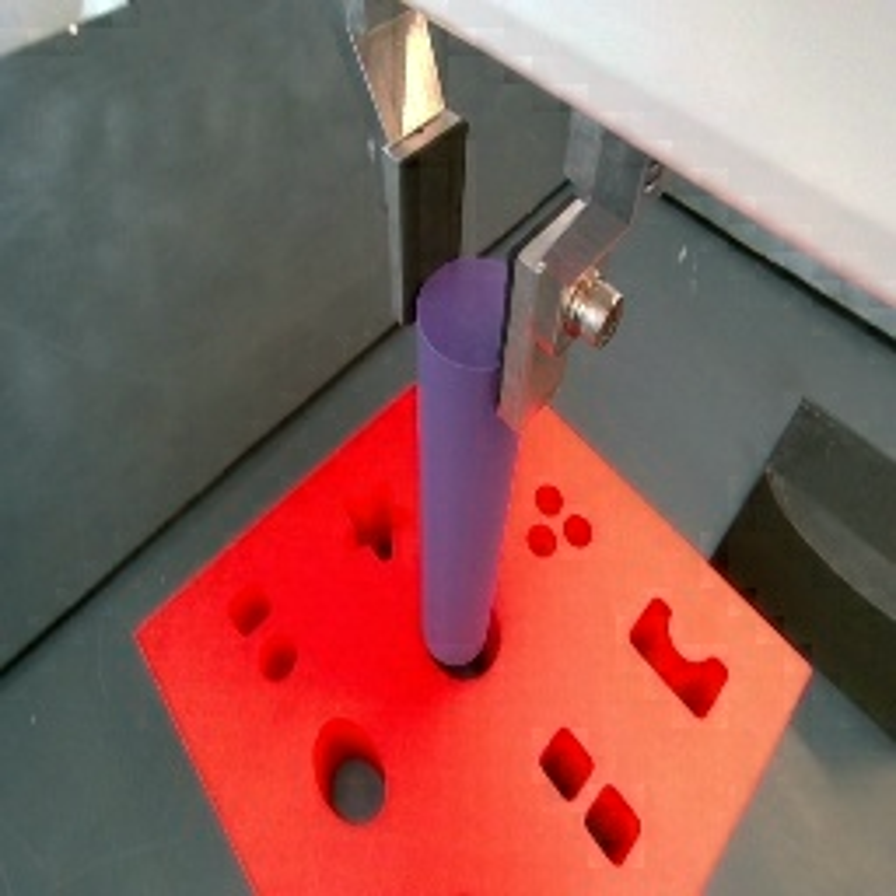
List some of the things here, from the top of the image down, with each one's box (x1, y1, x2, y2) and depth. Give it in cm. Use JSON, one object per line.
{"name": "red board with holes", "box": [140, 392, 808, 896], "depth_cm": 24.3}
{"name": "black plastic block", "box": [714, 402, 896, 738], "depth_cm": 27.2}

